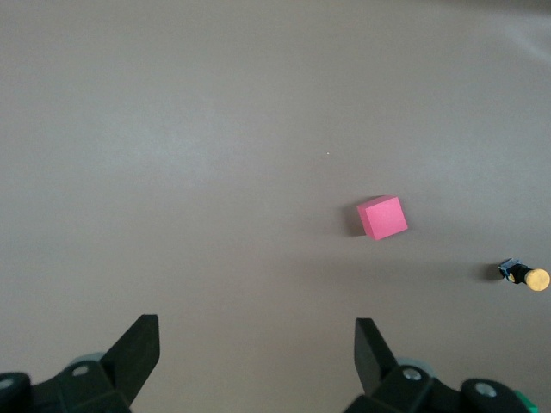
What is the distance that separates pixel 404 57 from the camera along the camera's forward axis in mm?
603

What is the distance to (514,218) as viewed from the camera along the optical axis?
0.63m

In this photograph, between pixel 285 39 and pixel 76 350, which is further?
pixel 76 350

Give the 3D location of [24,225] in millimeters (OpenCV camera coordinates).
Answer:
(-480, 30, 625)

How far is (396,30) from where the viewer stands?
0.60m

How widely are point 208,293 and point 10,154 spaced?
0.45 m

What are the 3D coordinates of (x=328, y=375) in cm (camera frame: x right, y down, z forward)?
(9.9, 32.6, 65.4)

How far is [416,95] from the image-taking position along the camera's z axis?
0.61 metres

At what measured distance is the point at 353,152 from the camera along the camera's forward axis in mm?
617

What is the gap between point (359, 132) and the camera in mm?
614

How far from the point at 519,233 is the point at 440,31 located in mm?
406

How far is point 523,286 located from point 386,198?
13.17 inches

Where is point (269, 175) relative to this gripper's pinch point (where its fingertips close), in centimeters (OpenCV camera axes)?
(-0.5, -12.6, 45.6)

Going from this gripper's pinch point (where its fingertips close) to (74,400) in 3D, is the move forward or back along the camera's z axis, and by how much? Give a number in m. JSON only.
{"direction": "back", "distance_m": 0.075}

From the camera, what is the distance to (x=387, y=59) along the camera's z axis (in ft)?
1.98

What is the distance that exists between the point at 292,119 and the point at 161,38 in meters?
0.28

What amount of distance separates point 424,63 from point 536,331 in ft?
1.84

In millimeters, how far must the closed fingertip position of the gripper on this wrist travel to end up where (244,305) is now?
495

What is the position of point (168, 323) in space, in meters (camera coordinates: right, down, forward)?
(-0.213, 0.221, 0.644)

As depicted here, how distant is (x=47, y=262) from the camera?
63.2 cm

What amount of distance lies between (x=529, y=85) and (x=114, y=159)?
2.553 feet

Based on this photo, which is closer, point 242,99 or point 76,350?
point 242,99

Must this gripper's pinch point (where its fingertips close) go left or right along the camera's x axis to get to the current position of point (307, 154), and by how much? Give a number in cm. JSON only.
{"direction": "right", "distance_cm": 6.5}

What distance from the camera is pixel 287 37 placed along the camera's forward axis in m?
0.60

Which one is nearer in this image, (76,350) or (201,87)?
(201,87)
